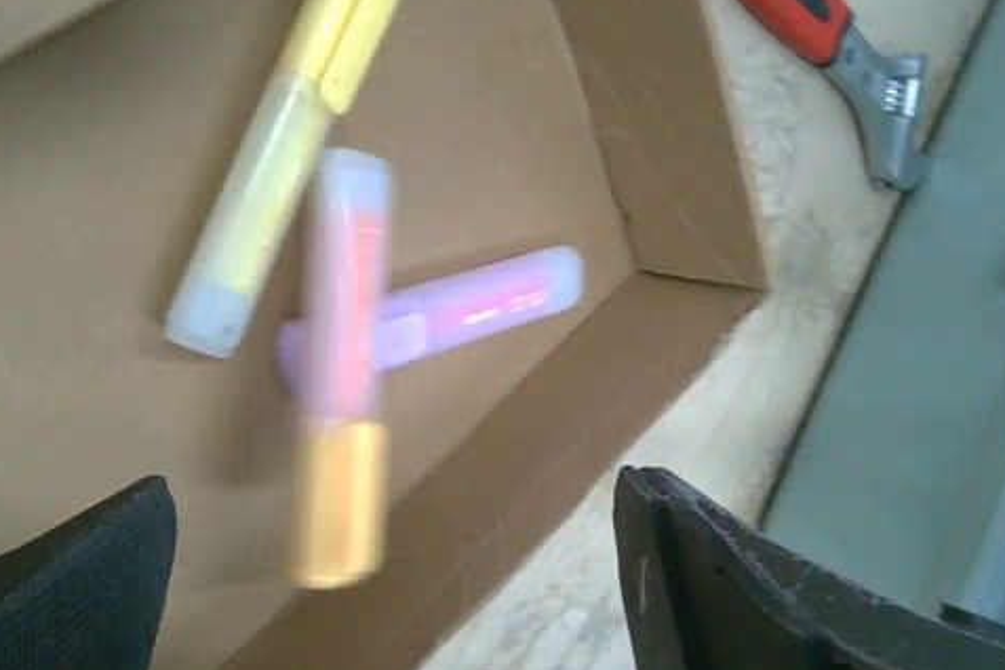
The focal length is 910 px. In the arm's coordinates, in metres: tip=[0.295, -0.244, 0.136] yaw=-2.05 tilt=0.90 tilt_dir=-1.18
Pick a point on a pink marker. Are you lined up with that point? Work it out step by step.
Pink marker: pixel (464, 306)
Spot straight below the gripper: (133, 351)
Gap right in the picture ≈ 0.101 m
Gap up in the picture ≈ 0.004 m
Picture right, in the arm's axes = (cos(yaw), sin(yaw)) = (cos(-2.05), sin(-2.05)) = (-0.461, -0.887)
Picture up, in the arm's axes = (-sin(yaw), cos(yaw)) = (0.887, -0.461)
Move = gap right × picture right + gap up × picture up = 0.101 × (-0.461, -0.887) + 0.004 × (0.887, -0.461) = (-0.043, -0.091) m
Target = tip + move = (0.295, -0.244) + (-0.043, -0.091) = (0.252, -0.335) m
Distance to move = √((-0.043)² + (-0.091)²) = 0.101 m
Lined up (within 0.02 m)? 0.101 ≥ 0.02, so no
